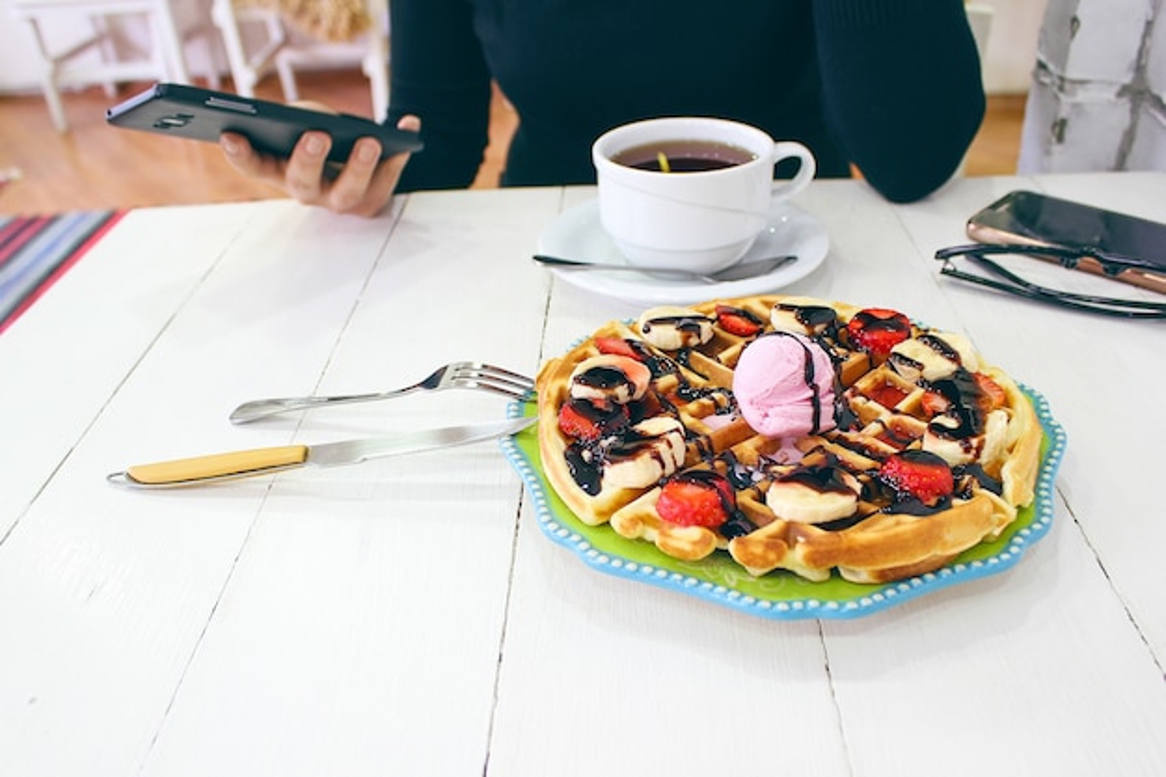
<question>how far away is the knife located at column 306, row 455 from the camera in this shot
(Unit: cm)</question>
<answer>about 58.0 centimetres</answer>
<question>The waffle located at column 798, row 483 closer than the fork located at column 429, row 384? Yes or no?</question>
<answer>yes</answer>
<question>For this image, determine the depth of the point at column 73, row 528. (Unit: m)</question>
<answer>about 0.569 metres</answer>
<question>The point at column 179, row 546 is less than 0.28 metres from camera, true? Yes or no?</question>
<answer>no</answer>
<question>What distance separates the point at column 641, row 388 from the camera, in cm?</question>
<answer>about 56.6 centimetres</answer>
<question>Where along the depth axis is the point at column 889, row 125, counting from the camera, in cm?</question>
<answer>about 82.5 centimetres</answer>
